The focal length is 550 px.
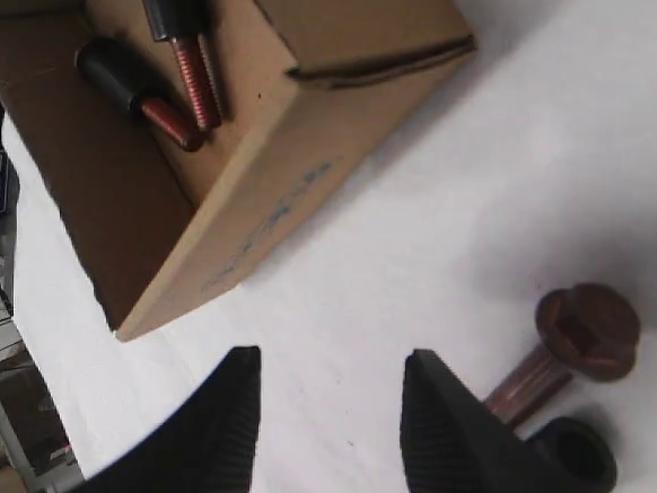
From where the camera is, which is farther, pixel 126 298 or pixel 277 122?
pixel 126 298

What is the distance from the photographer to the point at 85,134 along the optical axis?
0.741 ft

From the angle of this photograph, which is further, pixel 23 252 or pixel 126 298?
pixel 23 252

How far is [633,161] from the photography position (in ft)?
0.34

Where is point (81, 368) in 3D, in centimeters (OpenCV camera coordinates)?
(-20.5, 10.1, 47.4)

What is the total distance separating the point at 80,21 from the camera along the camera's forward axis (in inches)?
9.69

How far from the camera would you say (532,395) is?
5.01 inches

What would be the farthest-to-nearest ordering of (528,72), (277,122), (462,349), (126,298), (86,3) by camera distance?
(86,3) → (126,298) → (462,349) → (528,72) → (277,122)

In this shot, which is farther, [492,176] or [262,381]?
[262,381]

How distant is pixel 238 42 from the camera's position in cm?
17.3

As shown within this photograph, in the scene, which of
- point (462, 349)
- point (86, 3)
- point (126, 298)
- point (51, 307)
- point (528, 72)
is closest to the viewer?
point (528, 72)

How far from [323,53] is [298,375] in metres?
0.16

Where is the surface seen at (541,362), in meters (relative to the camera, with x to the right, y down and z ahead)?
(0.047, 0.026, 0.125)

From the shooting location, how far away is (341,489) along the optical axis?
0.23 metres

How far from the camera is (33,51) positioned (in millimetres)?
230

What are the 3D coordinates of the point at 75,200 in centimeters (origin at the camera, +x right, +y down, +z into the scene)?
(-9.6, -1.8, 21.2)

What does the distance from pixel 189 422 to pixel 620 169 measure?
3.54 inches

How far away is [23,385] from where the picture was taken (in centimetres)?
240.5

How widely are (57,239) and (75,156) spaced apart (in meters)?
0.21

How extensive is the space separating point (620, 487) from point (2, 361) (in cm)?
276.6

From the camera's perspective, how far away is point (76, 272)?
393 mm

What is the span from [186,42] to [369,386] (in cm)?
12.8
